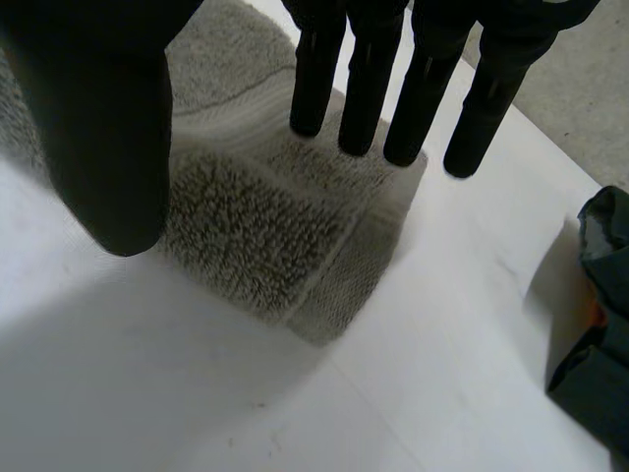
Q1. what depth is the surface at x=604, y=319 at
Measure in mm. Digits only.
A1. 187

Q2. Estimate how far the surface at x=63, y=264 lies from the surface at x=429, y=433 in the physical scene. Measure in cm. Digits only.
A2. 14.4

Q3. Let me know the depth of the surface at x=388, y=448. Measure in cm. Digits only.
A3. 13.7

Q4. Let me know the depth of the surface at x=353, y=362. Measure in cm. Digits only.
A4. 15.1

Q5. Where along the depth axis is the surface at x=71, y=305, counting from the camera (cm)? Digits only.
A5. 11.5

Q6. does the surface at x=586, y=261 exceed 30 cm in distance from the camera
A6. Nope.

